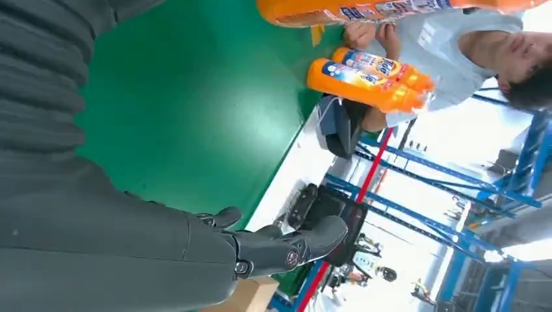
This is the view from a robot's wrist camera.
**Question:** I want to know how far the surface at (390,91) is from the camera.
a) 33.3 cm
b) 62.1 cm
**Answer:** b

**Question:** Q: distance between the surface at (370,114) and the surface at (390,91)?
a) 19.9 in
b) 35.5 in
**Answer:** a

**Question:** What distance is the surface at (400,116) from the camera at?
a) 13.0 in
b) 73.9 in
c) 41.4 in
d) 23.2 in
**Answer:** c

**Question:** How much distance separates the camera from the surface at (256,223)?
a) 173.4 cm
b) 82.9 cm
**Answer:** b

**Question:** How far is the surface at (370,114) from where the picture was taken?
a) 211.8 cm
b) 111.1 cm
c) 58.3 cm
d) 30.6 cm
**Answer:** b

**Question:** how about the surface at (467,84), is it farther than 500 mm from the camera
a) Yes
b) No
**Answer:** a

